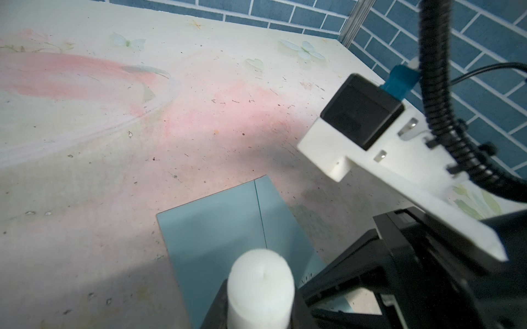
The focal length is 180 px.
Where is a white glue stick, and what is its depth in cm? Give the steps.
Position in the image: (261, 287)
Endpoints: (226, 288), (294, 288)
Size in the image = 294 - 226 = 68 px
True size ≈ 2.6 cm
Distance from the camera = focal length × true size / size in the image = 180 × 2.6 / 68 = 6.9 cm
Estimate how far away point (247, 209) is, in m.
0.173
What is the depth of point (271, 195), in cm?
19.0
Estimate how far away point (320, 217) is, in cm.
19.4
